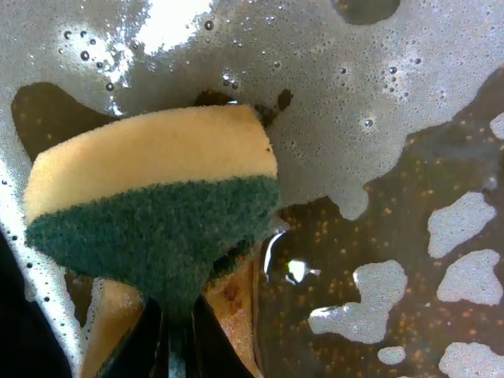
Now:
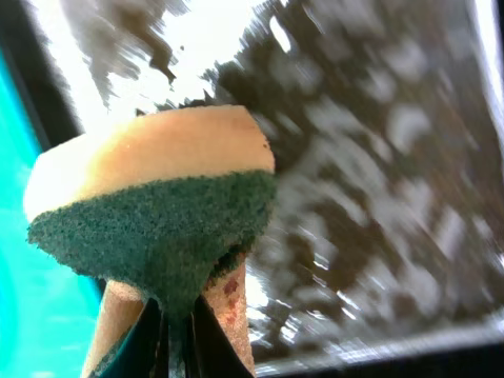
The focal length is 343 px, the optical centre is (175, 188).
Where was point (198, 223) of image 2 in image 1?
moved
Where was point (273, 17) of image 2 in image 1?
out of view
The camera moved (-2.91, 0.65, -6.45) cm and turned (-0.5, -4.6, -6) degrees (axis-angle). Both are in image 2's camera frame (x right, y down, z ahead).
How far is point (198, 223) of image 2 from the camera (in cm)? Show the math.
Match in image 1: it moved, so can't triangulate
Depth by eye ≈ 9.8 cm
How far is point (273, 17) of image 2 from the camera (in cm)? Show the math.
Match in image 1: out of view, so can't triangulate
Depth by eye ≈ 14.3 cm
